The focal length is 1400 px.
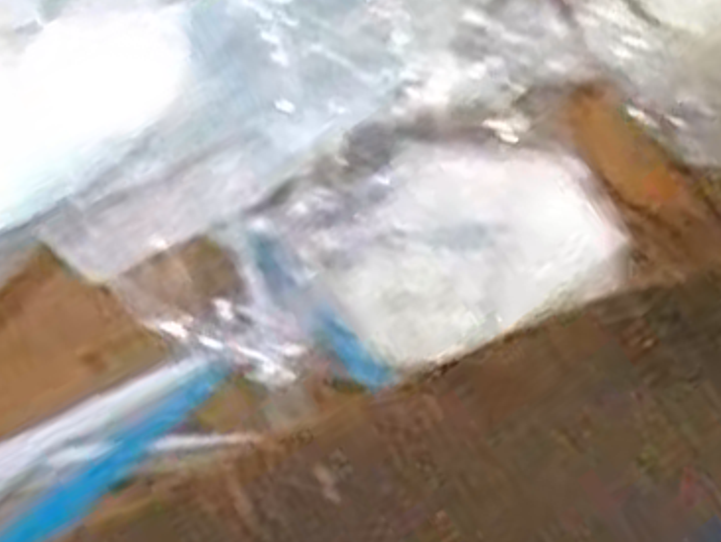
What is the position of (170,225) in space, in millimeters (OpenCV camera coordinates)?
(-104, -25, 776)

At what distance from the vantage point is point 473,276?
0.758 meters

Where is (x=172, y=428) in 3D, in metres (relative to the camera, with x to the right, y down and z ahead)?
(-0.093, 0.078, 0.702)

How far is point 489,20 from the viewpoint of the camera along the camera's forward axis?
32.16 inches

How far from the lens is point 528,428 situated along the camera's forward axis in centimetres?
66.5

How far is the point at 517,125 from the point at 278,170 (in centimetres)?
14.7

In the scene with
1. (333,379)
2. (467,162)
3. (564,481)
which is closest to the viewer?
(564,481)

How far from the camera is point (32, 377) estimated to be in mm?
731

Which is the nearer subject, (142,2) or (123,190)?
(123,190)

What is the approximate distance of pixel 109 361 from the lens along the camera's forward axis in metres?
0.740

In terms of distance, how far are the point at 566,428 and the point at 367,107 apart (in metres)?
0.239

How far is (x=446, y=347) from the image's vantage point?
73.2cm

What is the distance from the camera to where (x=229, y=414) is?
0.712 metres

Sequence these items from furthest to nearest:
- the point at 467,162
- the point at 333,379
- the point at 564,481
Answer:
the point at 467,162, the point at 333,379, the point at 564,481

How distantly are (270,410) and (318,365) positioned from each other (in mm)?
33

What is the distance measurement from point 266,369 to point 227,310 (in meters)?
0.036

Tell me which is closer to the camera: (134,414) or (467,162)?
(134,414)

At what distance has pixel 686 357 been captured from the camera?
2.255ft

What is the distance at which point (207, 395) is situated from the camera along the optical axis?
2.316 ft

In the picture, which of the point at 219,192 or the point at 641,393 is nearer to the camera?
the point at 641,393

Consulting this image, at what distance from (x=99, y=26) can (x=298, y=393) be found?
0.291 meters

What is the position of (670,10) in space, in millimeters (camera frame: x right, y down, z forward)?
(197, -165, 882)

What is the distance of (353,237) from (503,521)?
20.0 centimetres
